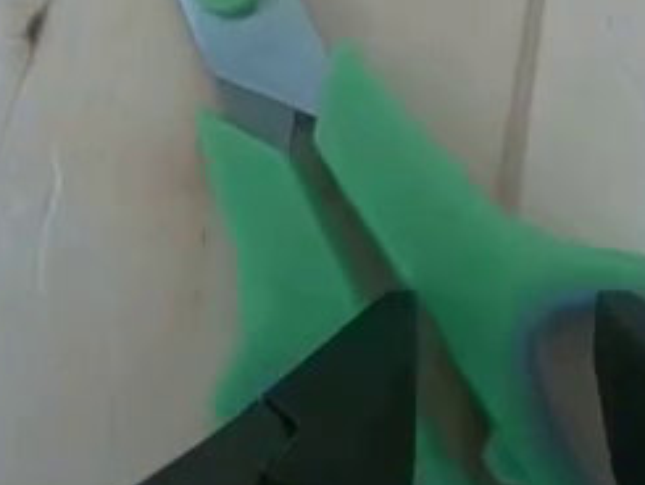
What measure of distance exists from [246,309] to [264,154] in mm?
22

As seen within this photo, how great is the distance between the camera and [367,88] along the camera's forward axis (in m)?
0.12

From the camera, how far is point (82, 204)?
0.13m

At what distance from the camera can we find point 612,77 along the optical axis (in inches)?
4.65

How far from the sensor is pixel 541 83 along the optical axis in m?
0.12

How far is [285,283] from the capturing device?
4.84 inches

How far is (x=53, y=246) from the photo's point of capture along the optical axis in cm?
13.4

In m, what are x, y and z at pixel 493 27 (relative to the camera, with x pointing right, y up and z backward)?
(0.025, 0.031, -0.122)

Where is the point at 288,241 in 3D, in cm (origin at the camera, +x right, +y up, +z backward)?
(-0.4, 0.0, -12.3)

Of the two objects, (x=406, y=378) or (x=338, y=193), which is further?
(x=338, y=193)

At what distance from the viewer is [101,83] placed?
135 millimetres

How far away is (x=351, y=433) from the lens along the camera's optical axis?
2.76 inches

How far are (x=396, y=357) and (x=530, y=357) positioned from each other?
36 millimetres

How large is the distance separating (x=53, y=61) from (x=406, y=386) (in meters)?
0.08

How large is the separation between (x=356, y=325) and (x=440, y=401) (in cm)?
2.9

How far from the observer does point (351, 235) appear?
124 mm

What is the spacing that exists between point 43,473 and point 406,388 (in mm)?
67

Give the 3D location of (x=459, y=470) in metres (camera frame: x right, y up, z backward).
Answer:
(0.019, -0.031, -0.118)

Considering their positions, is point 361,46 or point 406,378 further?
point 361,46

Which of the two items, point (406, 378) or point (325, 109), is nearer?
point (406, 378)
